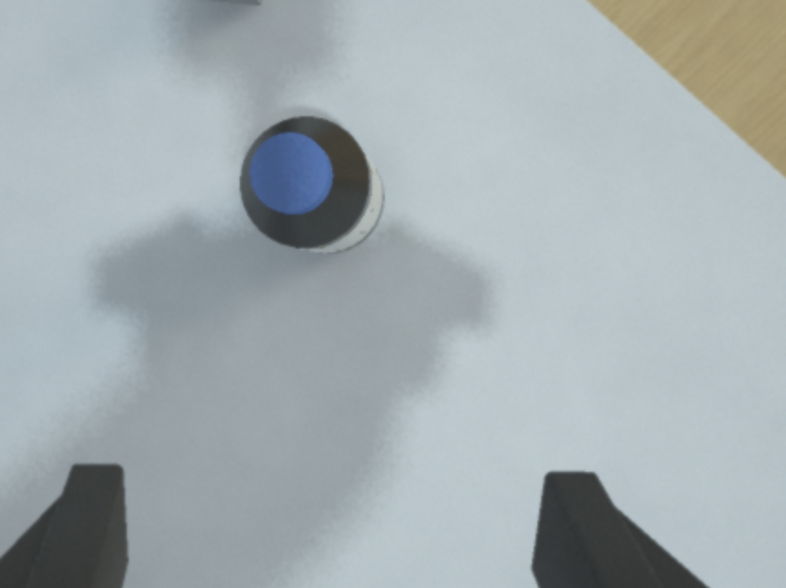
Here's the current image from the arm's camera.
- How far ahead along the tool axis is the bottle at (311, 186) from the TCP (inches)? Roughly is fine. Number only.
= 9
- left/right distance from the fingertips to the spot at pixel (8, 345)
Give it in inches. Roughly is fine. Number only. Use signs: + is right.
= -6
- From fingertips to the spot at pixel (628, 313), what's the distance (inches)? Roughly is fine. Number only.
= 13
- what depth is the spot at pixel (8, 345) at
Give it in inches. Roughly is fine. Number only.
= 19
